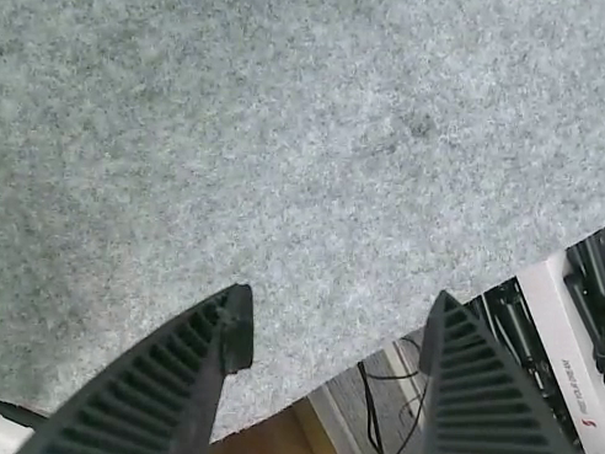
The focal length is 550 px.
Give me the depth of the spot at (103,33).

Roughly 0.239 metres from the viewpoint.

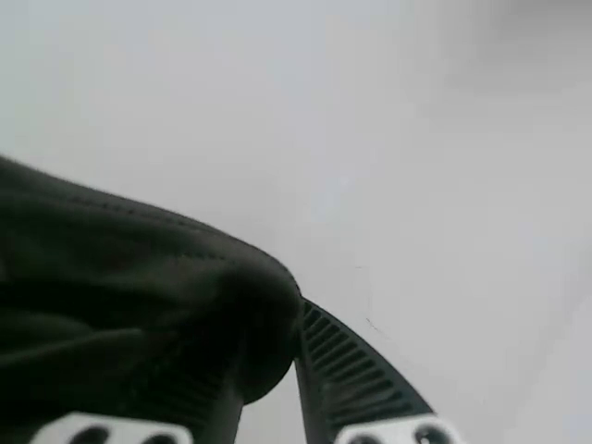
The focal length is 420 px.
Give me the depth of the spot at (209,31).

Roughly 0.375 metres from the viewpoint.

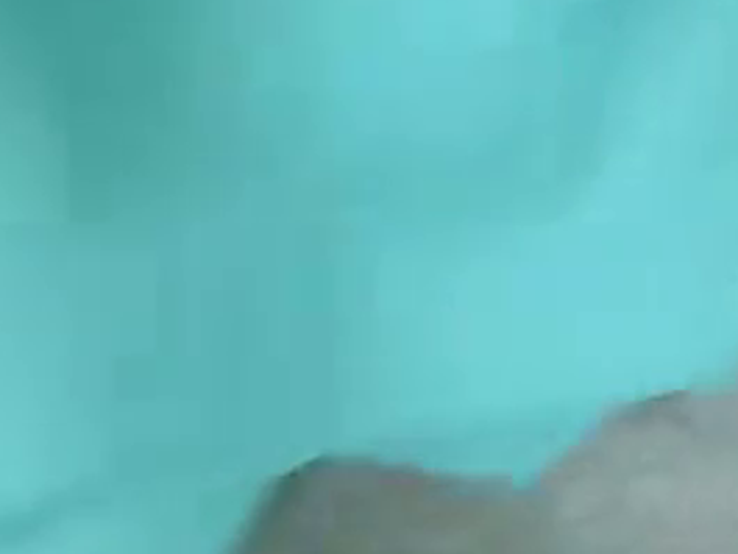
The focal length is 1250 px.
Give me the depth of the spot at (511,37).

Roughly 0.200 metres from the viewpoint.

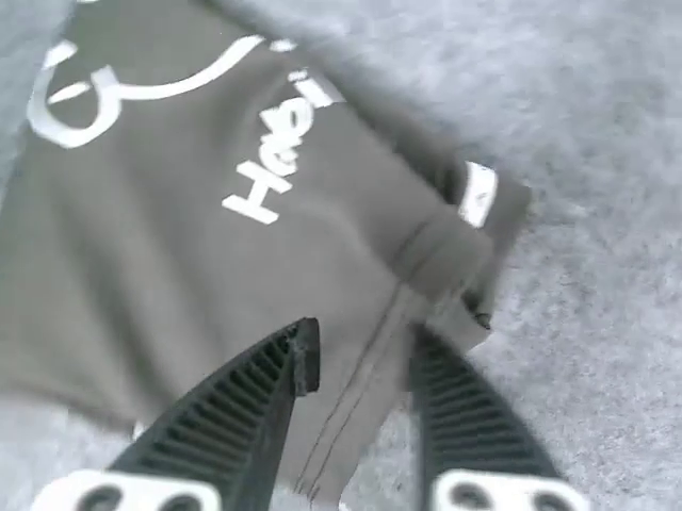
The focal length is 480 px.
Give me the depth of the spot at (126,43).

Roughly 0.147 metres from the viewpoint.

